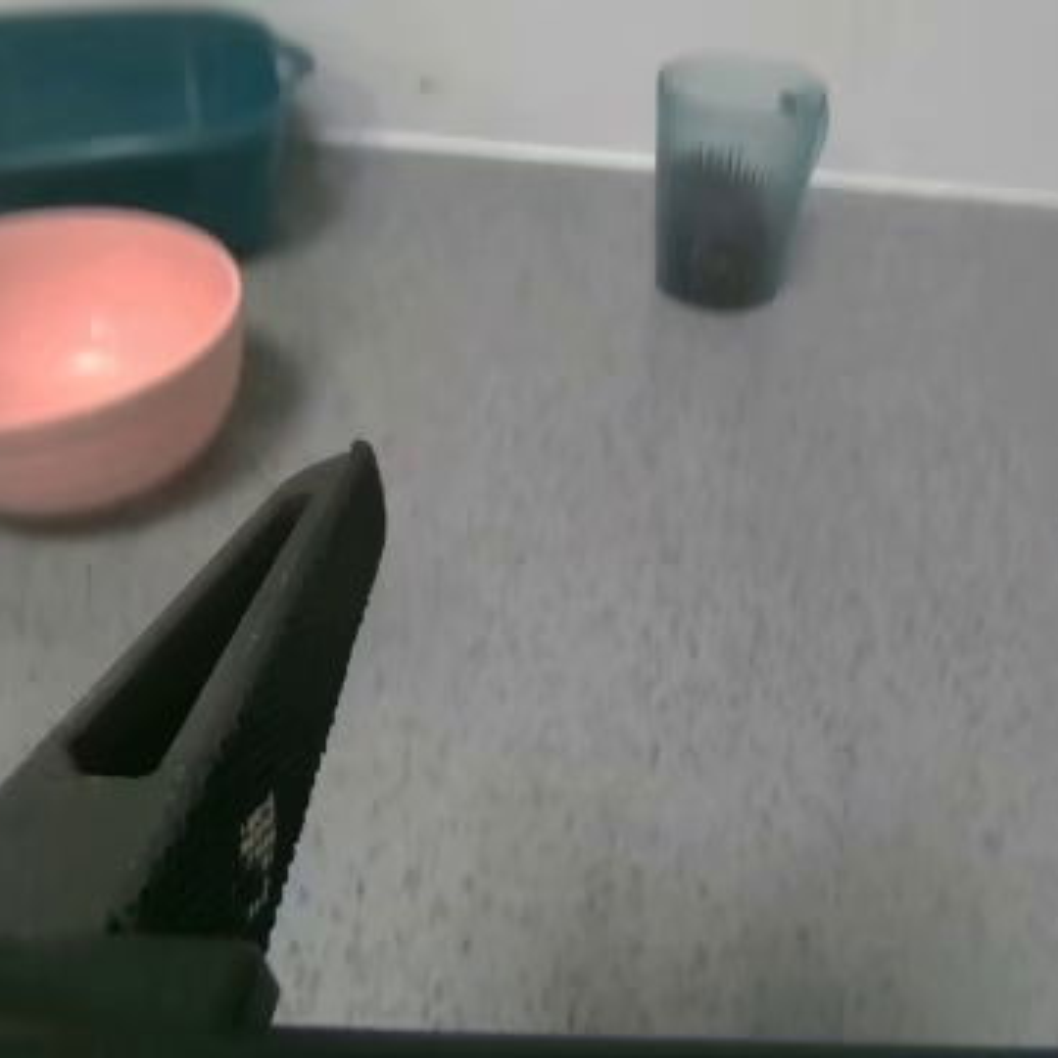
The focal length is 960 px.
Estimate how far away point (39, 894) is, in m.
0.07
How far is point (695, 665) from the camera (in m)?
0.34
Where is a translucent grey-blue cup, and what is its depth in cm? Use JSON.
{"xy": [762, 130], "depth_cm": 44.4}
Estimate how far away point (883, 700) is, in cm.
33.6
